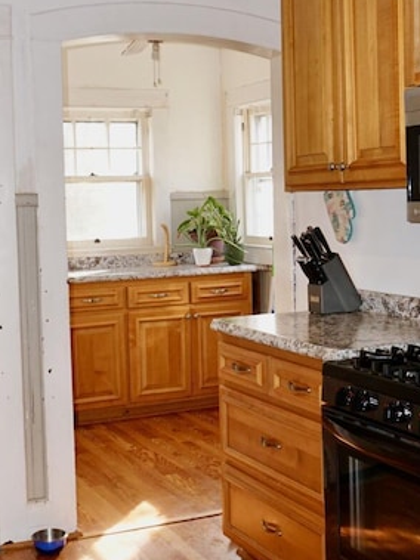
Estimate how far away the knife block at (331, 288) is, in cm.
376.4
